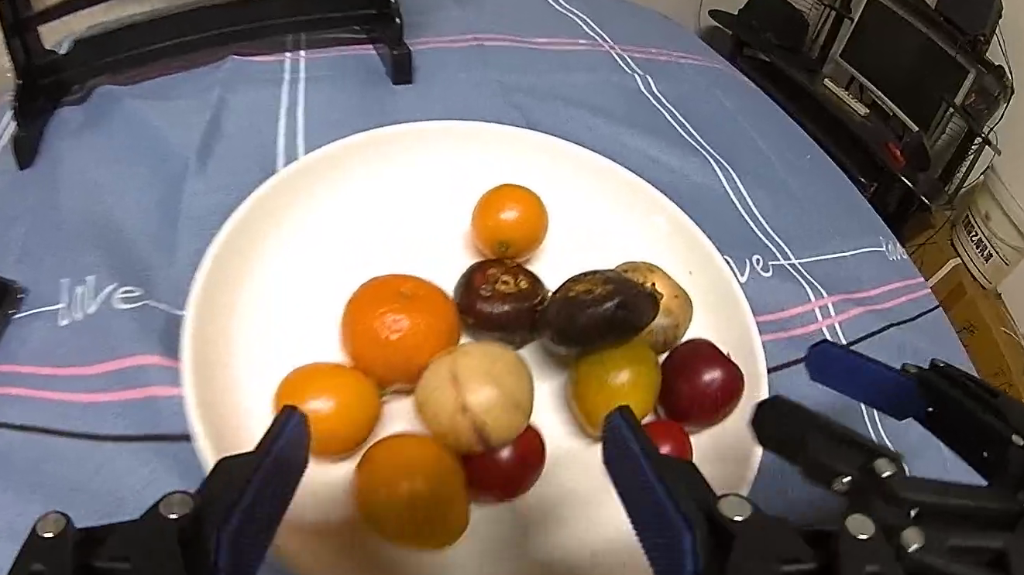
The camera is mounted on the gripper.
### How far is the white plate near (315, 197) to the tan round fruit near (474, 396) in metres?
approx. 0.143 m

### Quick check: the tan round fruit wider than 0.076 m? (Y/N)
N

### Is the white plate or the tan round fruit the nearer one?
the tan round fruit

